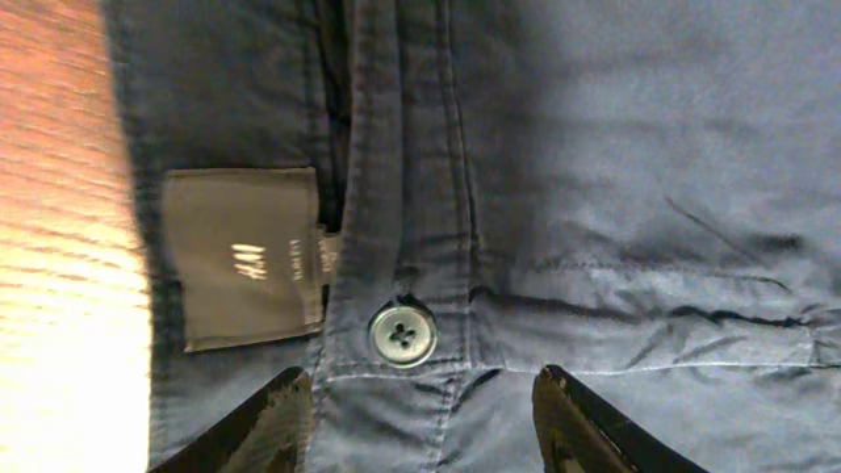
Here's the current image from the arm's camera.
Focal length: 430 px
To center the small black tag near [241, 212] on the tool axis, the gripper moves 4 cm left and 4 cm up.
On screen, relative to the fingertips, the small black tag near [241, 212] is higher.
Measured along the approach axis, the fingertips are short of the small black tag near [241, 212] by 2 cm.
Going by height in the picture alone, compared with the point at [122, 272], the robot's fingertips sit lower.
